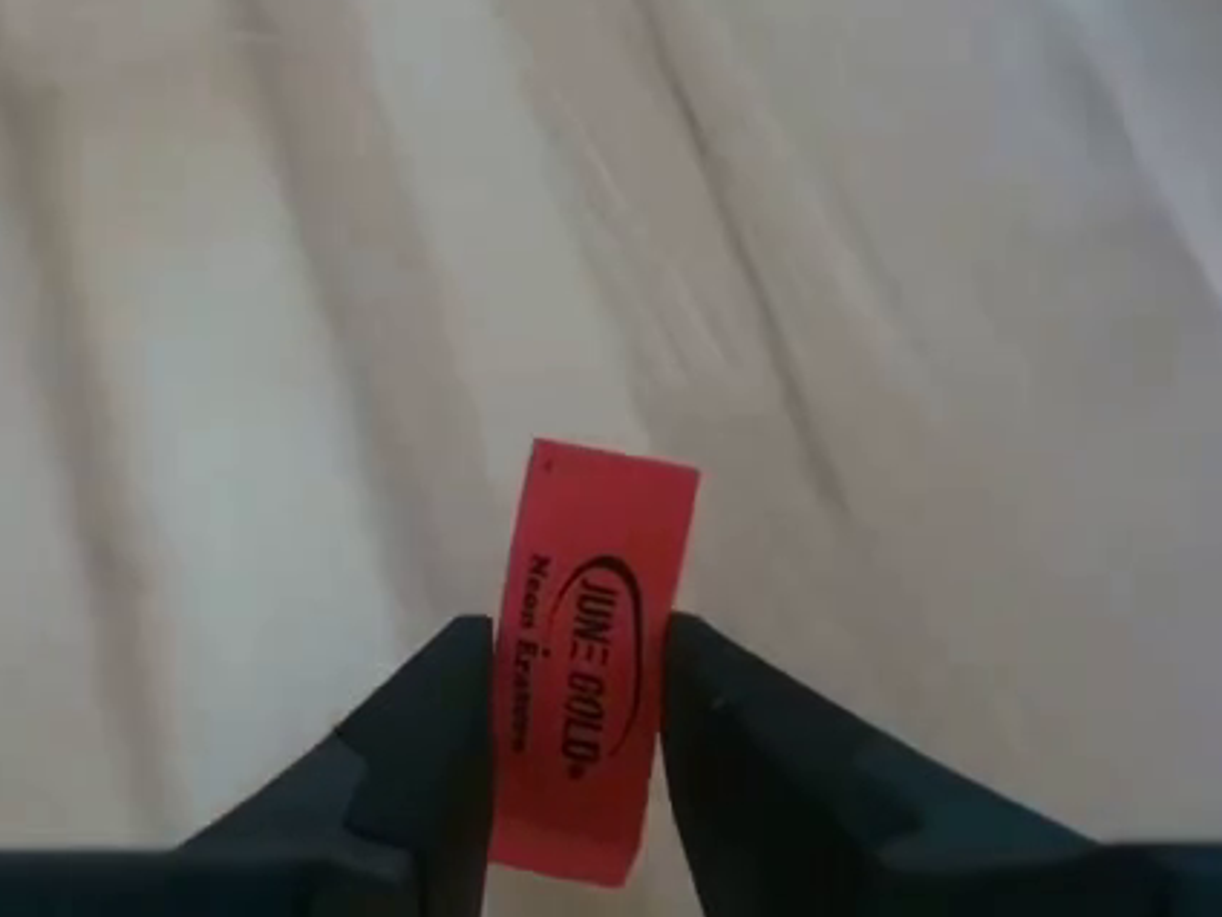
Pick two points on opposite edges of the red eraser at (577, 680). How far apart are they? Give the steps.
True span ≈ 4.7 cm
Edge pixels: (547, 873), (613, 454)
Apparent span = √((613 − 547)² + (873 − 454)²) = 424 px
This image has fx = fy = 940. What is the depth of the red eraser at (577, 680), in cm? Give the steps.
Distance = focal length × true span ÷ apparent span = 940 × 4.7 ÷ 424 = 10.4 cm
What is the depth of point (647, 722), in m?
0.10
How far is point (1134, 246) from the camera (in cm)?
14.9
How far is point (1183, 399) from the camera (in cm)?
14.4
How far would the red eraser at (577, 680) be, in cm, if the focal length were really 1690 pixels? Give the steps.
Distance = focal length × true span ÷ apparent span = 1690 × 4.7 ÷ 424 = 18.7 cm
